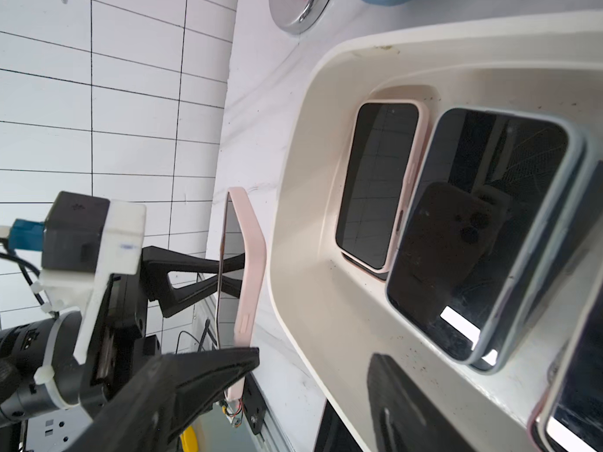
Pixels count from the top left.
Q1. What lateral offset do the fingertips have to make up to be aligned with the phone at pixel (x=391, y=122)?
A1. Right 108 mm

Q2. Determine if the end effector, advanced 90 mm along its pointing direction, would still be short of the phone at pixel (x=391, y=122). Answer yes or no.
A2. Yes

